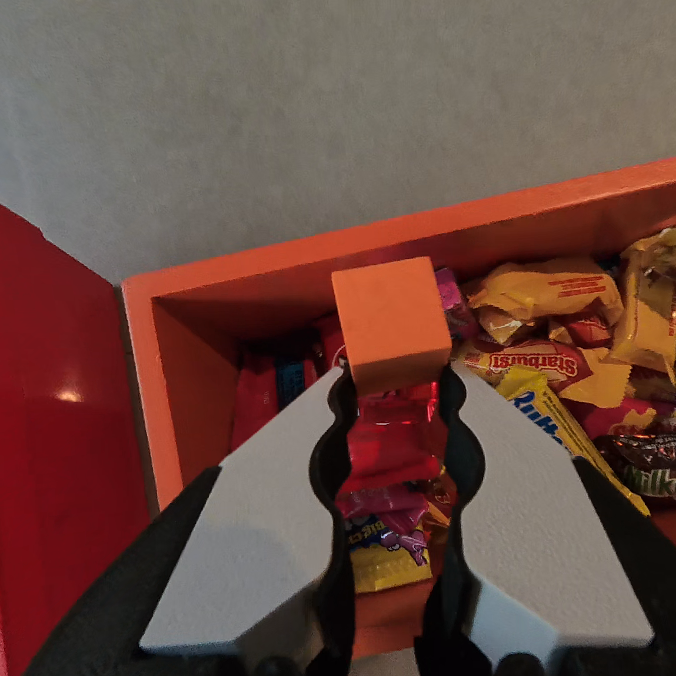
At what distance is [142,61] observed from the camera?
30.1cm

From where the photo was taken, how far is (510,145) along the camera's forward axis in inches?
10.06

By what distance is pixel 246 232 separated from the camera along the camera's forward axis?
0.887 feet

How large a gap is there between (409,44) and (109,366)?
8.99 inches

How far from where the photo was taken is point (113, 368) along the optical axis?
0.25 metres

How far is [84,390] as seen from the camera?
0.22 meters

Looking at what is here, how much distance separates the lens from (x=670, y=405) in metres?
0.18

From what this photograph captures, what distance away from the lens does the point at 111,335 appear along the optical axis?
26.0 cm

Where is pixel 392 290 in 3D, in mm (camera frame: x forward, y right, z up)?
(120, 15, 11)

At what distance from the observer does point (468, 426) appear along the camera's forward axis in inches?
3.90

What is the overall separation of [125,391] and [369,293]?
183 millimetres

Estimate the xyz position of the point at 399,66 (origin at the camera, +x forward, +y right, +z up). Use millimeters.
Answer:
(275, 36, 141)

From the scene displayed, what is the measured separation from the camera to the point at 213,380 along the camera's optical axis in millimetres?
186

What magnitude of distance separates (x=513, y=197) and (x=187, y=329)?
11.7 cm

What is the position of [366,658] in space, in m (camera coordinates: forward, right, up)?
(0.215, 0.014, -0.160)
